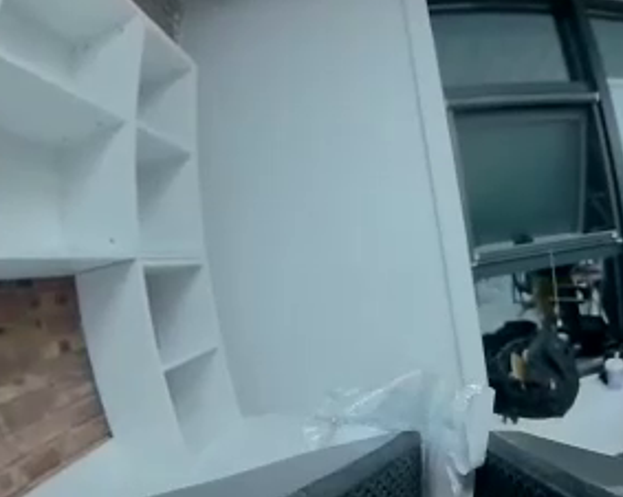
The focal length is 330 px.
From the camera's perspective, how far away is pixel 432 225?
119.2 cm

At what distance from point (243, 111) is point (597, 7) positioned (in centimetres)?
207.2

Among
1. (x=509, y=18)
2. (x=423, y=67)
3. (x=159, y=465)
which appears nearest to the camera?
(x=159, y=465)

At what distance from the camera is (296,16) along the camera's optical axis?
1.377m

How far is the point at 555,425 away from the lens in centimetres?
99.8

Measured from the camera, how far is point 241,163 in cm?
138.3

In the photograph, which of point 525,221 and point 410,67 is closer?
point 410,67

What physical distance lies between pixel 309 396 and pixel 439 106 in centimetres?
126.5

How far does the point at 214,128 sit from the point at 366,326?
39.97 inches

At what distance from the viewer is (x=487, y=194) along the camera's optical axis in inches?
61.37

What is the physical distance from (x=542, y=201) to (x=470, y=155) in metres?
0.504

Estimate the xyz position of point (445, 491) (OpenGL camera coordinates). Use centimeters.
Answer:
(3.7, -7.9, -8.6)

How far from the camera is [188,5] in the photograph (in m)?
1.525

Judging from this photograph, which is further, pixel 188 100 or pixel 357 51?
pixel 357 51

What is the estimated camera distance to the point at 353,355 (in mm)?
1242

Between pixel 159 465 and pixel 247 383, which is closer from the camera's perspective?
pixel 159 465

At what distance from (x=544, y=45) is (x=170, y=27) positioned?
1.950 m

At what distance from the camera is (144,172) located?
1.092m

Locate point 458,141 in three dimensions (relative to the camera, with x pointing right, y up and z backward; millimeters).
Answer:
(703, 555, -1517)

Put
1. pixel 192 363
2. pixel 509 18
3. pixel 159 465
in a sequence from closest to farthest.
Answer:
pixel 159 465
pixel 192 363
pixel 509 18

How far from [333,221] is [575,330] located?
4.630 ft

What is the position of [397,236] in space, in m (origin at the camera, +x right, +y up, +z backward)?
(0.314, 0.048, -1.221)

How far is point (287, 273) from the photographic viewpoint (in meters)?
1.313
